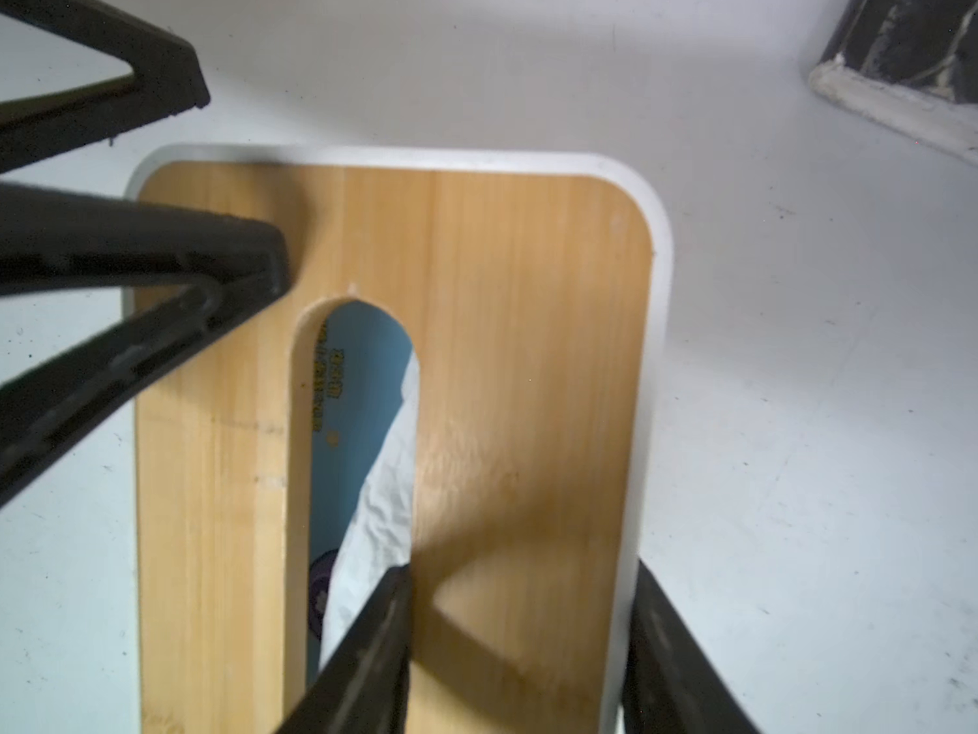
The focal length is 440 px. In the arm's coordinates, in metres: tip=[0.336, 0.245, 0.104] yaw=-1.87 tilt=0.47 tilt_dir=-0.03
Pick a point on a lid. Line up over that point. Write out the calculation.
Lid: at (522, 358)
Where the gripper would land: (512, 590)
Offset right in the picture ~ 0.004 m
Offset up in the picture ~ 0.047 m
Picture right, in the arm's axes = (cos(yaw), sin(yaw)) = (cos(-1.87), sin(-1.87)) = (-0.295, -0.956)
Picture up, in the arm's axes = (-sin(yaw), cos(yaw)) = (0.956, -0.295)
Move = offset right * picture right + offset up * picture up = 0.004 * (-0.295, -0.956) + 0.047 * (0.956, -0.295) = (0.044, -0.018) m
New position = tip + move = (0.336, 0.245) + (0.044, -0.018) = (0.380, 0.227) m
Distance to move = sqrt(0.044**2 + (-0.018)**2) = 0.048 m
Lined up already (within 0.02 m)? 0.048 >= 0.02, so no
